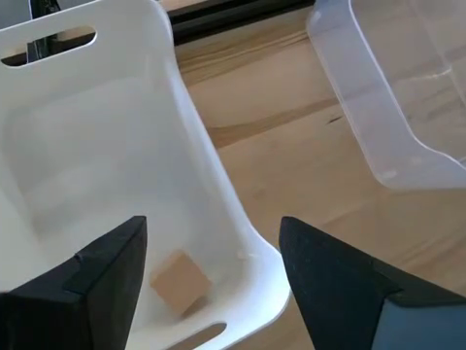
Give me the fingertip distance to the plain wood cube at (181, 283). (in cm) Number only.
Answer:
12.5
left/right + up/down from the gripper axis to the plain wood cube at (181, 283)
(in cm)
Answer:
left by 1.7, down by 9.0
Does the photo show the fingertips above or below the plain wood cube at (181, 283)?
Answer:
above
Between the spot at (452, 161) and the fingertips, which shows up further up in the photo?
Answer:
the spot at (452, 161)
